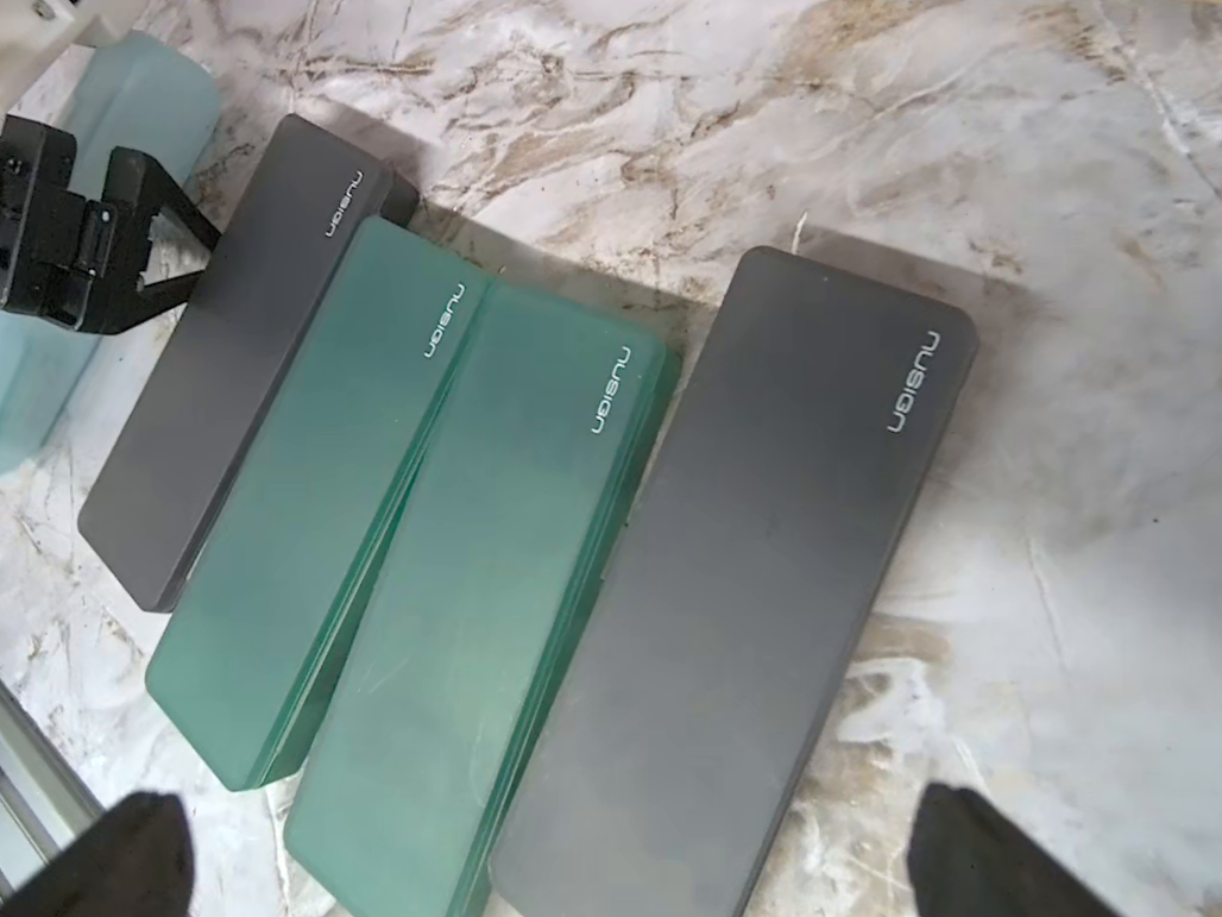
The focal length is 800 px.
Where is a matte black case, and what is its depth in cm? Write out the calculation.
Location: (805, 426)
Edge pixels: (604, 589), (839, 686)
Apparent size = sqrt((839 - 604)^2 + (686 - 589)^2) = 254 px
Physical size ≈ 6.8 cm
Distance = focal length * physical size / apparent size = 800 * 6.8 / 254 = 21.4 cm
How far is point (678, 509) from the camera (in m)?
0.23
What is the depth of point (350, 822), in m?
0.26
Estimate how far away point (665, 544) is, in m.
0.23
